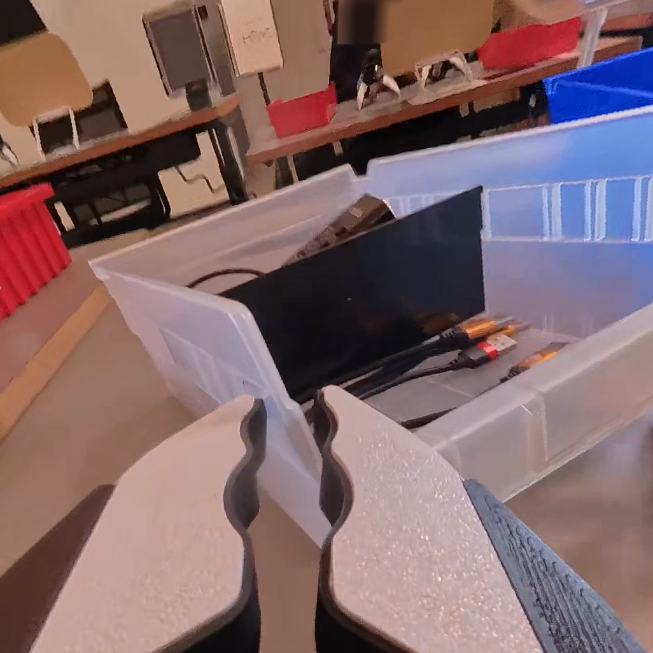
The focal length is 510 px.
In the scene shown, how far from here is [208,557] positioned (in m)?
0.07

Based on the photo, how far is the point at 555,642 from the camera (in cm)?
6.3

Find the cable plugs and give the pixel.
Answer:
(485, 344)

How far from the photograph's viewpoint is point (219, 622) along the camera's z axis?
6.2 cm

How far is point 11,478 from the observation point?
1.058 ft

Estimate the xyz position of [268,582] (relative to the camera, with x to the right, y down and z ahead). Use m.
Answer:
(-0.025, 0.111, 0.205)

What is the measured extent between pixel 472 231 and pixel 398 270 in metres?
0.05

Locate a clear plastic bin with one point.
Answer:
[604,403]

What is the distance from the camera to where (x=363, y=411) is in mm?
115

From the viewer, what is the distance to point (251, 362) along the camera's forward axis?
14.3 centimetres

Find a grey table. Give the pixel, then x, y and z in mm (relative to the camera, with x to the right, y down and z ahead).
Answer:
[48,482], at (-182, 101, 308)

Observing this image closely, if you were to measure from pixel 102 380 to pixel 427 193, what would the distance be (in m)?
0.30

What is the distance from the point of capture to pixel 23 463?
33.7cm

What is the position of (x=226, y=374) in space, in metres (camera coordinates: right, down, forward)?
(-0.035, 0.017, 0.175)

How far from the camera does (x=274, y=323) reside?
0.832 feet
